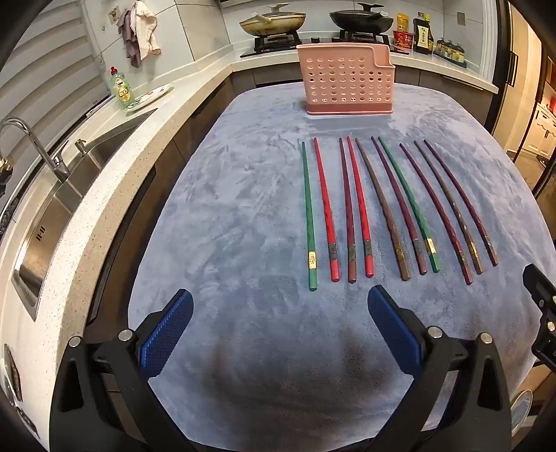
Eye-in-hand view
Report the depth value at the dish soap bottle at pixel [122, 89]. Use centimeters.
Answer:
59.8
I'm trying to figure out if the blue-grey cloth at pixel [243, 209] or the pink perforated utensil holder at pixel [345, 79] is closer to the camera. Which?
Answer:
blue-grey cloth
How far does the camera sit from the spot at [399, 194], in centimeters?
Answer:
23.3
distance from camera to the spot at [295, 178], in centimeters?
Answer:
28.4
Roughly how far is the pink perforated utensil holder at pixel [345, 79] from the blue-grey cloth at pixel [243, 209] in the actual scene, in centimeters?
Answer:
30.2
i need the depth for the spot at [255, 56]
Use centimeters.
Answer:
66.2
